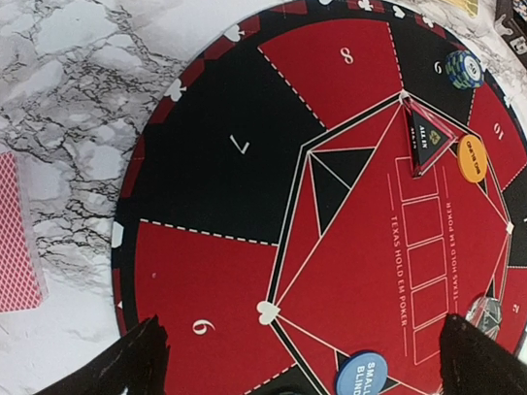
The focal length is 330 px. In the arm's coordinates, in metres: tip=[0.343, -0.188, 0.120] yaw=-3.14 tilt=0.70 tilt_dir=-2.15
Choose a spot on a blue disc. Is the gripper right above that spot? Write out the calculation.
Blue disc: at (363, 376)
Going straight down, the gripper lands at: (227, 278)
Error right in the image ≈ 0.099 m
Error up in the image ≈ -0.090 m
Image right, in the arm's axes = (cos(yaw), sin(yaw)) = (cos(-3.14), sin(-3.14)) = (-1.000, -0.002)
Image up, in the arm's axes = (-sin(yaw), cos(yaw)) = (0.002, -1.000)
Move = error right × image right + error up × image up = 0.099 × (-1.000, -0.002) + (-0.090) × (0.002, -1.000) = (-0.099, 0.090) m
Target = tip + move = (0.343, -0.188) + (-0.099, 0.090) = (0.244, -0.098) m
Distance to move = √((-0.099)² + 0.090²) = 0.134 m
Lined up (within 0.02 m)? 0.134 ≥ 0.02, so no
